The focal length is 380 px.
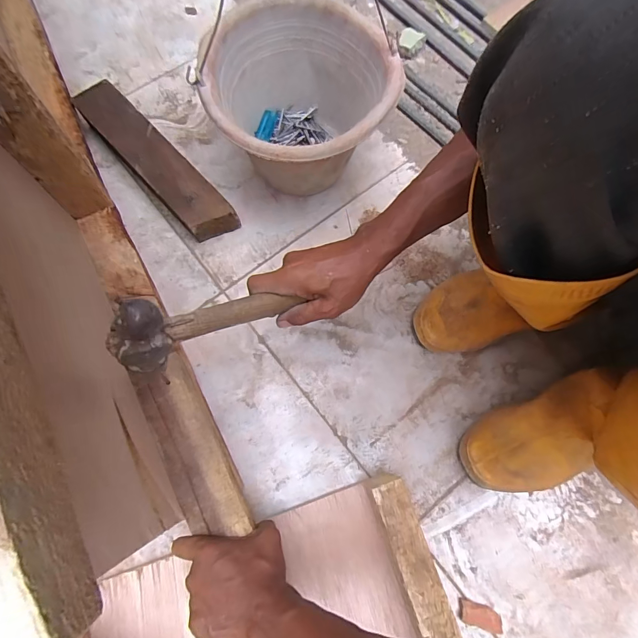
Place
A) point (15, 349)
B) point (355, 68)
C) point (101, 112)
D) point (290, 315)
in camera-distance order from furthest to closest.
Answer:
point (101, 112), point (355, 68), point (290, 315), point (15, 349)

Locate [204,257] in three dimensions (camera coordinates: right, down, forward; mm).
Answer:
(-172, -92, 566)

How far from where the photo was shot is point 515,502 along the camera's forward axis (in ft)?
1.561

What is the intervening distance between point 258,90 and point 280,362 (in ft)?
1.461

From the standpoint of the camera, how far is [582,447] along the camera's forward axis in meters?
0.460

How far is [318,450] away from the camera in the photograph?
48.8cm

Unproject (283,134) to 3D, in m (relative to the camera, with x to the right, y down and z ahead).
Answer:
(-0.056, -0.295, 0.604)

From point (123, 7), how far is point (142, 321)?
76.6 centimetres

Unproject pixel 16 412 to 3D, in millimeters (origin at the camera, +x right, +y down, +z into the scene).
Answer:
(-101, 31, 126)

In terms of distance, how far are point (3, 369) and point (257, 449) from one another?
0.387 m

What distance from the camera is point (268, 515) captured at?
0.464 m

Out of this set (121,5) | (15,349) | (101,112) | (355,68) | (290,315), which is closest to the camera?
(15,349)

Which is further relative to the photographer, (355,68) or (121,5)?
(121,5)

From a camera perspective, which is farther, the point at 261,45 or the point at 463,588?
the point at 261,45

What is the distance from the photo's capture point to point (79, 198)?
506mm

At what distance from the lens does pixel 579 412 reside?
0.436 m

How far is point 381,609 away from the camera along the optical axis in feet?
1.372

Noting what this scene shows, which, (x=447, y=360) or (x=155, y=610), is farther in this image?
(x=447, y=360)

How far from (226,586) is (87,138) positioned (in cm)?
68.6

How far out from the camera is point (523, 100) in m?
0.180

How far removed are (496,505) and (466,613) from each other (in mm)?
124

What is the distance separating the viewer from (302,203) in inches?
23.97

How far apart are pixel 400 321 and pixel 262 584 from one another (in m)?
0.352
